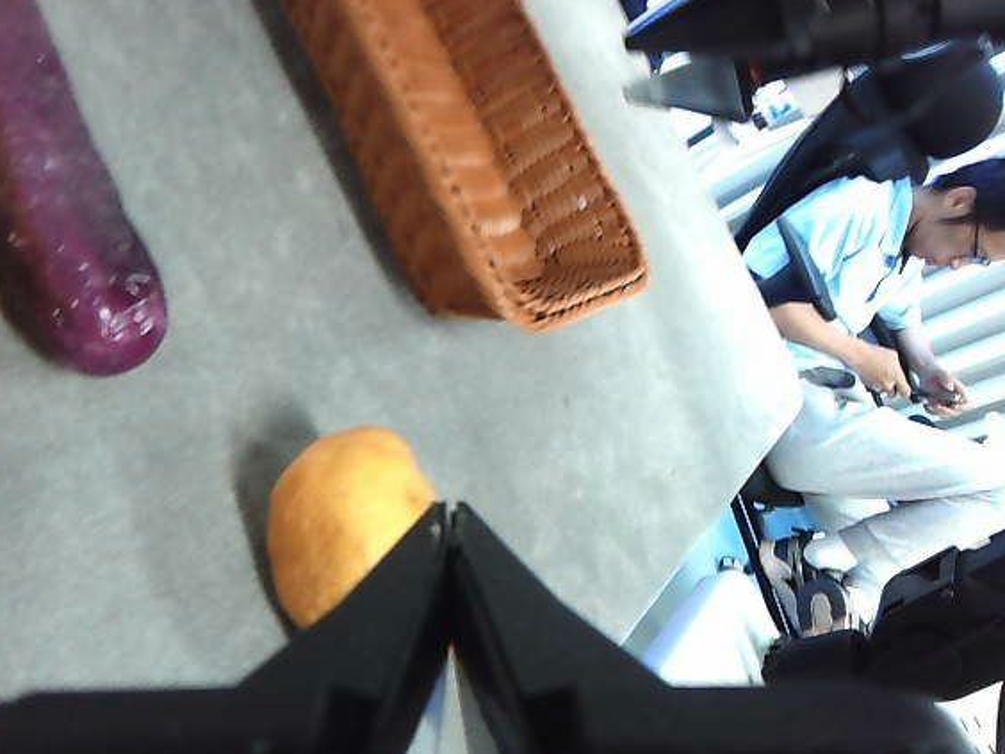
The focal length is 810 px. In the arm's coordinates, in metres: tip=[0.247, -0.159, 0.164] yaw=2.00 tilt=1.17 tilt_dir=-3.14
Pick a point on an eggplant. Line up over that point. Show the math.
Eggplant: pixel (45, 188)
Going straight down, the gripper lands at: (61, 703)
Error right in the picture ≈ -0.058 m
Error up in the picture ≈ 0.126 m
Picture right, in the arm's axes = (cos(yaw), sin(yaw)) = (cos(2.00), sin(2.00)) = (-0.416, 0.909)
Picture up, in the arm's axes = (-sin(yaw), cos(yaw)) = (-0.909, -0.416)
Move = error right × picture right + error up × picture up = -0.058 × (-0.416, 0.909) + 0.126 × (-0.909, -0.416) = (-0.090, -0.105) m
Goal = tip + move = (0.247, -0.159) + (-0.090, -0.105) = (0.157, -0.264) m
Distance to move = √((-0.090)² + (-0.105)²) = 0.138 m
Already lined up (within 0.02 m)? 0.138 ≥ 0.02, so no
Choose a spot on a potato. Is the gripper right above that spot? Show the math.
Potato: pixel (337, 508)
Going straight down, the gripper lands at: (61, 703)
Error right in the picture ≈ 0.053 m
Error up in the picture ≈ 0.060 m
Picture right, in the arm's axes = (cos(yaw), sin(yaw)) = (cos(2.00), sin(2.00)) = (-0.416, 0.909)
Picture up, in the arm's axes = (-sin(yaw), cos(yaw)) = (-0.909, -0.416)
Move = error right × picture right + error up × picture up = 0.053 × (-0.416, 0.909) + 0.060 × (-0.909, -0.416) = (-0.077, 0.023) m
Goal = tip + move = (0.247, -0.159) + (-0.077, 0.023) = (0.170, -0.136) m
Distance to move = √((-0.077)² + 0.023²) = 0.080 m
Lined up (within 0.02 m)? 0.080 ≥ 0.02, so no
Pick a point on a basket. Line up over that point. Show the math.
Basket: pixel (471, 152)
Going straight down, the gripper lands at: (61, 703)
Error right in the picture ≈ 0.142 m
Error up in the picture ≈ 0.333 m
Picture right, in the arm's axes = (cos(yaw), sin(yaw)) = (cos(2.00), sin(2.00)) = (-0.416, 0.909)
Picture up, in the arm's axes = (-sin(yaw), cos(yaw)) = (-0.909, -0.416)
Move = error right × picture right + error up × picture up = 0.142 × (-0.416, 0.909) + 0.333 × (-0.909, -0.416) = (-0.362, -0.009) m
Goal = tip + move = (0.247, -0.159) + (-0.362, -0.009) = (-0.115, -0.168) m
Distance to move = √((-0.362)² + (-0.009)²) = 0.362 m
Already lined up (within 0.02 m)? 0.362 ≥ 0.02, so no
